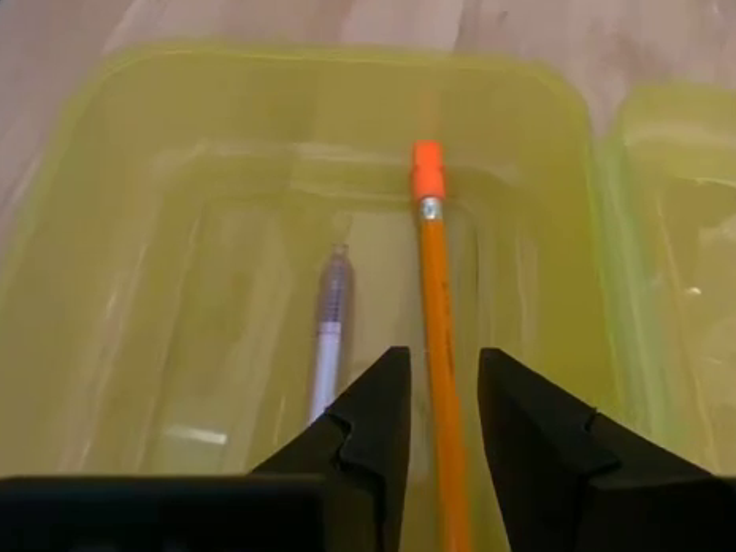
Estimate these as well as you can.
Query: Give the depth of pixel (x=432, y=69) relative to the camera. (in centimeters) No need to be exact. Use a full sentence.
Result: Pixel (x=432, y=69) lies at roughly 19 cm from the camera.
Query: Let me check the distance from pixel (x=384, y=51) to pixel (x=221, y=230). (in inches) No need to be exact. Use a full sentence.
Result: The direct distance between pixel (x=384, y=51) and pixel (x=221, y=230) works out to 4 in.
